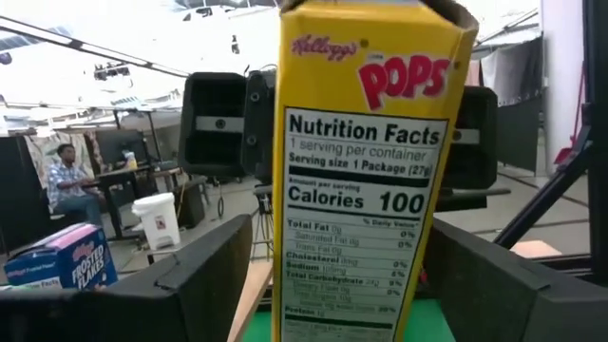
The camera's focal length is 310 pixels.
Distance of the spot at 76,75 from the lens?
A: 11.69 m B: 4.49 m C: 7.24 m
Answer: B
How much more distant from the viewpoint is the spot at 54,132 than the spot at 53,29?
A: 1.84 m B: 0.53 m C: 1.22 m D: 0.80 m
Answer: C
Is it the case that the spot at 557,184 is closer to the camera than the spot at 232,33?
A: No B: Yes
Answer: B
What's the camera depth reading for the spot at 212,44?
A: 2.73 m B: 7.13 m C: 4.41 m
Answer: C
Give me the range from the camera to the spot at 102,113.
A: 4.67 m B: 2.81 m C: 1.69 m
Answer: A
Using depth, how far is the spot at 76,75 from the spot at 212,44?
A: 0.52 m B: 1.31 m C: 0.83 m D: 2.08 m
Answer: D
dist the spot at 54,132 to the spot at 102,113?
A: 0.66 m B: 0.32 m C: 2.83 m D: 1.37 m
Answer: A
